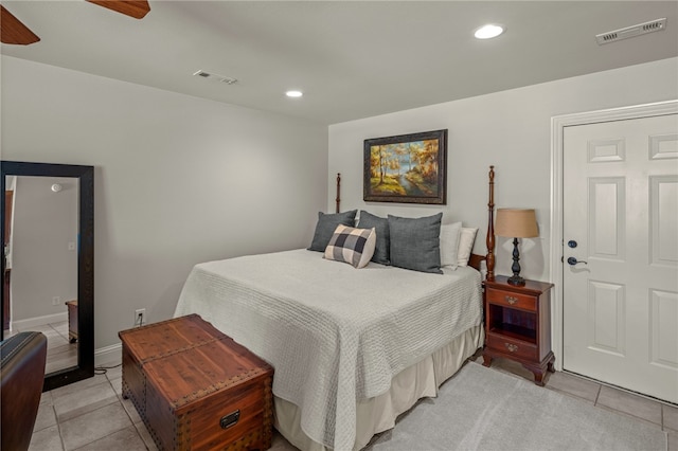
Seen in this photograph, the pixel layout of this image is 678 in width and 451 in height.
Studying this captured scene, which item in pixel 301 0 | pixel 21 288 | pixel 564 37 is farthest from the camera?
pixel 21 288

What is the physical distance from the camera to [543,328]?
108 inches

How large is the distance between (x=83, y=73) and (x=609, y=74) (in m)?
4.08

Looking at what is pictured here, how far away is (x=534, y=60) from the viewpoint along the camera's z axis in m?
2.44

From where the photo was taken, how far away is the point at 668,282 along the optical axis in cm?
244

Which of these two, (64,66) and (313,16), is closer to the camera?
(313,16)

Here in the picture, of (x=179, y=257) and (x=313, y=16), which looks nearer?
(x=313, y=16)

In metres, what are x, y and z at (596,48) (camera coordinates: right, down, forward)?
(1.66, -1.14, 2.24)

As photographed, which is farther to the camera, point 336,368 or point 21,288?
point 21,288

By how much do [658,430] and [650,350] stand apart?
23.8 inches

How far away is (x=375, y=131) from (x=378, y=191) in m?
0.72

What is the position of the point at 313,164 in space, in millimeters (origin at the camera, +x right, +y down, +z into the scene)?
(-341, -800, 4559)

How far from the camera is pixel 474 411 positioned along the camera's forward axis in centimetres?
231

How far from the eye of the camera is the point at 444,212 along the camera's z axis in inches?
141

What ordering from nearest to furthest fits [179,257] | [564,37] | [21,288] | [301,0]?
1. [301,0]
2. [564,37]
3. [21,288]
4. [179,257]

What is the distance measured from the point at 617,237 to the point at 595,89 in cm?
115

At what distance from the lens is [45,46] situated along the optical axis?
7.46 feet

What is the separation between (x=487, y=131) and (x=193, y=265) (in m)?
3.12

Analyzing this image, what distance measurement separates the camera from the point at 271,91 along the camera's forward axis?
3.19 meters

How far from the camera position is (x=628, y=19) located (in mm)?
1891

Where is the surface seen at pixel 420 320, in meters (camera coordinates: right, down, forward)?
(0.53, 0.62, 2.26)

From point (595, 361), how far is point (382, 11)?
2996 mm

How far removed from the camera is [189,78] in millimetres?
2852
